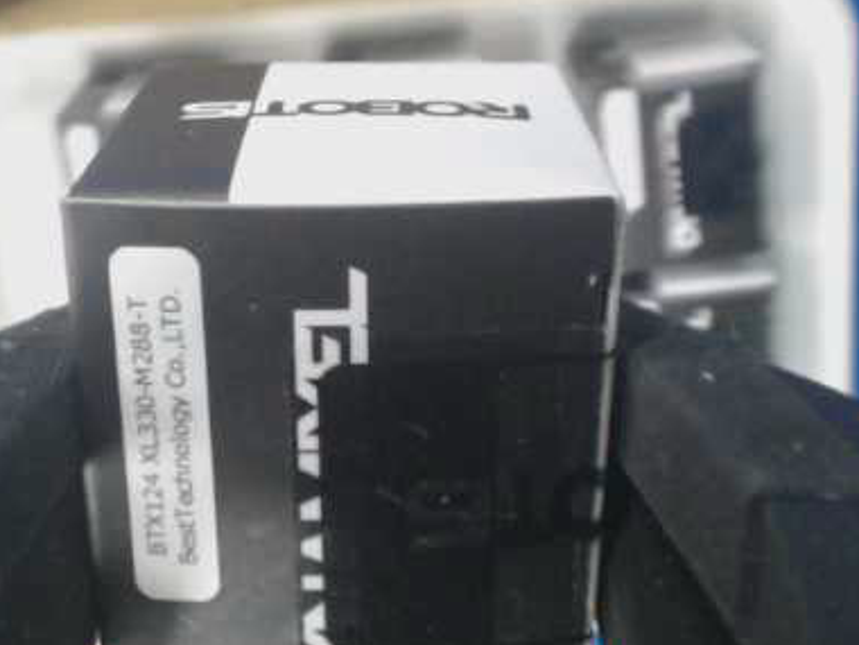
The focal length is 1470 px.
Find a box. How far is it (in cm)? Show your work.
Position in the image: (342, 270)
Edges: (87, 405), (606, 405)
Apparent size = 606 − 87 = 519 px
True size ≈ 4.4 cm
Depth = focal length × true size ÷ apparent size = 1470 × 4.4 ÷ 519 = 12.5 cm
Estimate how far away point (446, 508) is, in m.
0.13
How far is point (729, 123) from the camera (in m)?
0.42
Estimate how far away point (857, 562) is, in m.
0.09
